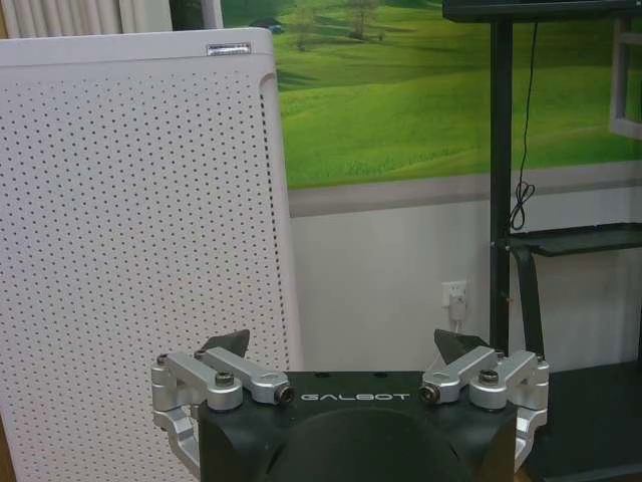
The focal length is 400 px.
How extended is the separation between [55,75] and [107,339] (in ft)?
1.463

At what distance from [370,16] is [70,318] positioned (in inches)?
42.39

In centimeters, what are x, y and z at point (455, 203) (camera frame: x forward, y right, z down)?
(125.3, 42.4, -13.8)

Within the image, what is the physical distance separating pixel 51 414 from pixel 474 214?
3.937 feet

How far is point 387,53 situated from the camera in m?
1.153

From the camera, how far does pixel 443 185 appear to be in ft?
4.063

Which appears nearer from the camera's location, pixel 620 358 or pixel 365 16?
pixel 365 16

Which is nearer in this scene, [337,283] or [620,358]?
[337,283]

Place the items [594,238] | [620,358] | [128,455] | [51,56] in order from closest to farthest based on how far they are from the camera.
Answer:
[51,56], [128,455], [594,238], [620,358]

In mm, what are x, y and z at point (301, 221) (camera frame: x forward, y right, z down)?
(1226, -64, -79)

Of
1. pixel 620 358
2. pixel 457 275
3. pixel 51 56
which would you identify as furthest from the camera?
pixel 620 358

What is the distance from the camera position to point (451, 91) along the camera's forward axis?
3.896 feet

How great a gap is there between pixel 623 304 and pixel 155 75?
1582 millimetres

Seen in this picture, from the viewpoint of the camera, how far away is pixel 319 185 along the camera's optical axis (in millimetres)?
1210

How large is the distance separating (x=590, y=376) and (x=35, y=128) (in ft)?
5.376

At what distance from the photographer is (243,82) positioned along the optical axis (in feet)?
2.111

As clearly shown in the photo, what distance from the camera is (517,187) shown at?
1256mm

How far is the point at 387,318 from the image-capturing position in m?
1.307

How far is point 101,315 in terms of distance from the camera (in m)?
0.694

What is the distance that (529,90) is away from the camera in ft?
3.953

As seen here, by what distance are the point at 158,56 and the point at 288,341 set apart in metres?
0.531

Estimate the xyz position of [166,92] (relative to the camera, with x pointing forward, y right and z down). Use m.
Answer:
(0.636, -0.253, -0.249)

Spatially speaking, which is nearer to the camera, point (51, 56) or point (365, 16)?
point (51, 56)
